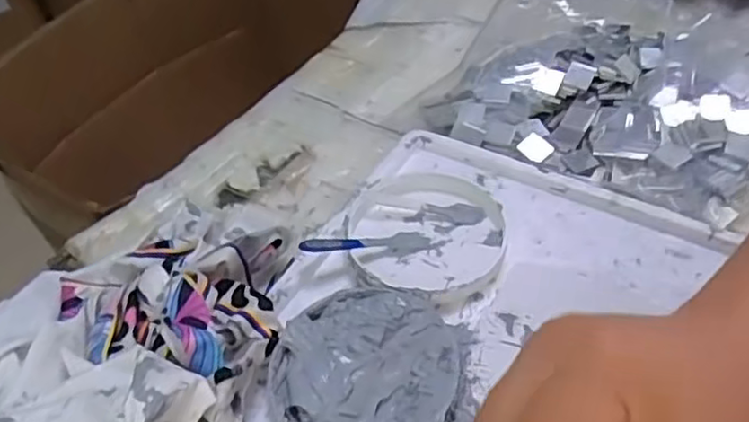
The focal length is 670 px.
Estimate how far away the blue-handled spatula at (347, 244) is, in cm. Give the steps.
Edges: (299, 249), (431, 240)
True size ≈ 8.2 cm
Apparent size = √((431 - 299)² + (249 - 240)²) = 132 px
Depth = focal length · true size / apparent size = 670 · 8.2 / 132 = 41.6 cm
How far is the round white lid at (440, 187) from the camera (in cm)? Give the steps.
Edges: (345, 233), (506, 233)
True size ≈ 10.2 cm
Apparent size = 506 - 345 = 161 px
Depth = focal length · true size / apparent size = 670 · 10.2 / 161 = 42.4 cm
